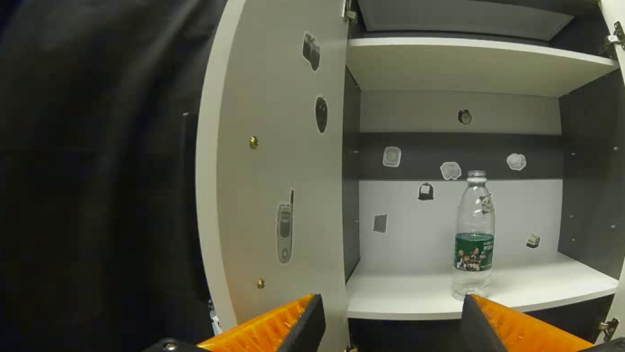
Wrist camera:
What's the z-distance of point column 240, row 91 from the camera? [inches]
Looks like 5.7 in.
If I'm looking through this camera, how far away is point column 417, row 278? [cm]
The depth is 48.2 cm.
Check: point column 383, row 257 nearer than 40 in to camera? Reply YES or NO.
YES
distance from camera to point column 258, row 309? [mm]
Its depth is about 154 mm.
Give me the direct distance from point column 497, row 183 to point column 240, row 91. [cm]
About 58.8 cm apart.
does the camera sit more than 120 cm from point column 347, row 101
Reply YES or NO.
NO
